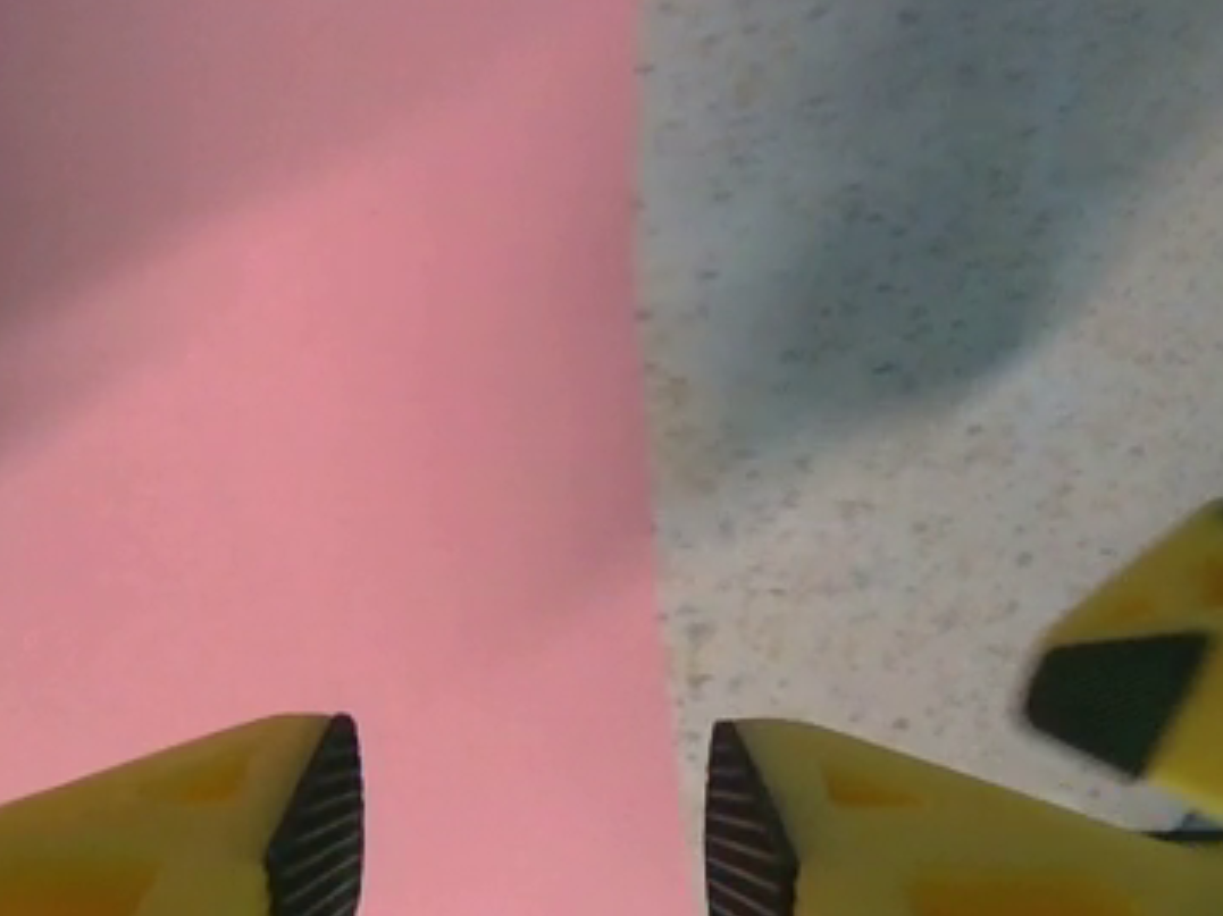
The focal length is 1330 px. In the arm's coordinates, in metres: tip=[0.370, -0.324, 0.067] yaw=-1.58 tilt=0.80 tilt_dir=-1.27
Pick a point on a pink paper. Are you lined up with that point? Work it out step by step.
Pink paper: pixel (155, 277)
Going straight down, the gripper lands at: (159, 549)
Offset right in the picture ≈ 0.002 m
Offset up in the picture ≈ 0.027 m
Picture right, in the arm's axes = (cos(yaw), sin(yaw)) = (cos(-1.58), sin(-1.58)) = (-0.009, -1.000)
Picture up, in the arm's axes = (-sin(yaw), cos(yaw)) = (1.000, -0.009)
Move = offset right * picture right + offset up * picture up = 0.002 * (-0.009, -1.000) + 0.027 * (1.000, -0.009) = (0.027, -0.002) m
Target = tip + move = (0.370, -0.324) + (0.027, -0.002) = (0.397, -0.326) m
Distance to move = sqrt(0.027^2 + (-0.002)^2) = 0.027 m
Lined up (within 0.02 m)? 0.027 >= 0.02, so no
